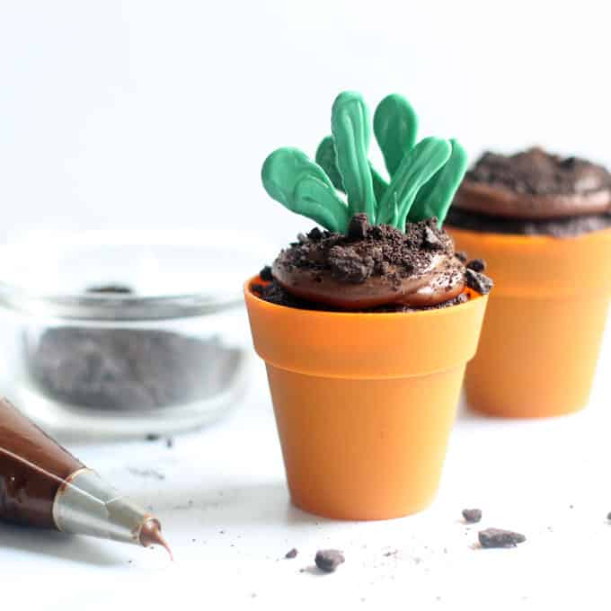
In real life, the pot lip ridge seen at (360, 314) is about 68mm long.
In real life, the chocolate cupcake seen at (367, 314) is about 117mm long.
In real life, the green candy sprout is about 58mm long.
In real life, the swirled chocolate frosting seen at (372, 268) is about 60mm long.
Going straight from the pot lip ridge seen at (360, 314) to the green candy leaf seen at (354, 151) covers 47mm.
From where the picture was taken, the swirled chocolate frosting seen at (372, 268) is about 492mm away.
The estimated distance from the terracotta-colored plastic pot seen at (365, 401) to the swirled chocolate frosting seen at (372, 268) is 39mm.
